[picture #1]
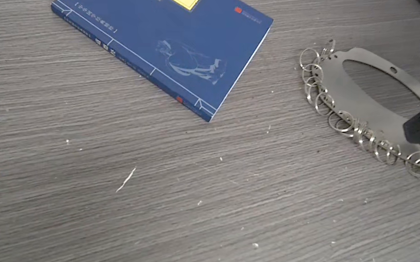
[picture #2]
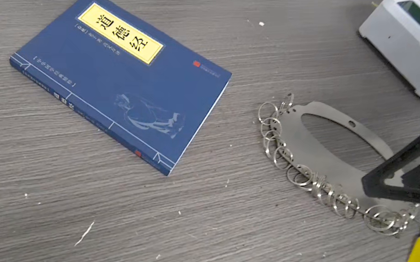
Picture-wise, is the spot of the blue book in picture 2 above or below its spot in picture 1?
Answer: below
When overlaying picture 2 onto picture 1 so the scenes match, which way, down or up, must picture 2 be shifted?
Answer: up
